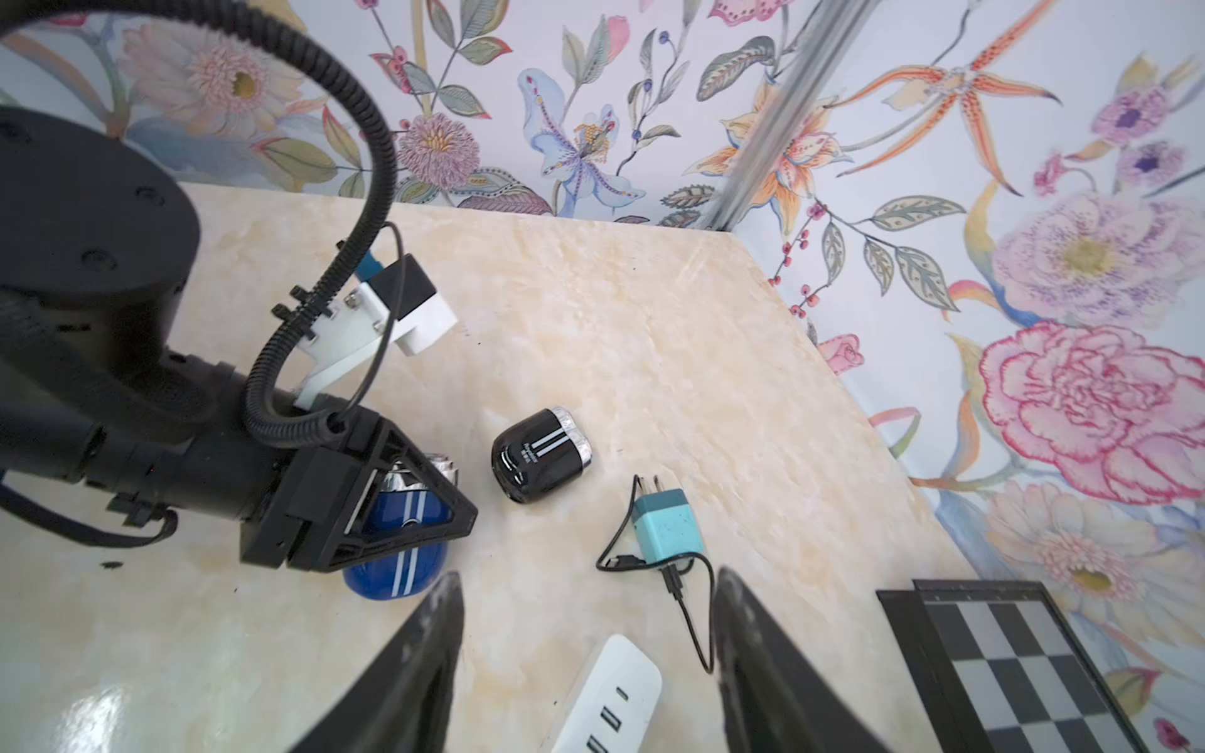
1. Which vertical direction in the frame gets the white power strip at pixel (x=617, y=694) over to the teal adapter at pixel (x=663, y=516)? Answer in JSON.
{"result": "up"}
2. Suppose the fingers open to 0.03 m. Is the teal adapter at pixel (x=663, y=516) narrow enough to slip between them? Answer in JSON.
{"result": false}
